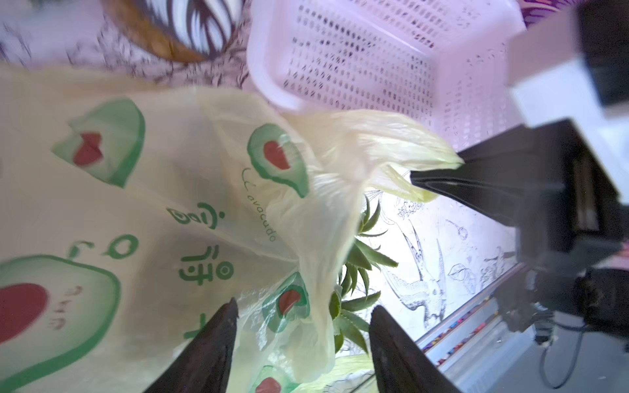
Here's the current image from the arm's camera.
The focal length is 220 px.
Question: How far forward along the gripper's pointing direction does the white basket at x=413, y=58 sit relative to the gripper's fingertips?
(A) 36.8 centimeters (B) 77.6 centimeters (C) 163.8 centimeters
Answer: (A)

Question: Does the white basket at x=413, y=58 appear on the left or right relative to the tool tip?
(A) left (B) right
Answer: (B)

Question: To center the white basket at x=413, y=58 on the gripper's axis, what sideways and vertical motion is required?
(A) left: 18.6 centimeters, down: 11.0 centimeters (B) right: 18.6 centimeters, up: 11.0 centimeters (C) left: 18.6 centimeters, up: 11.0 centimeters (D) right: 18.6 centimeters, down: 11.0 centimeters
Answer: (B)

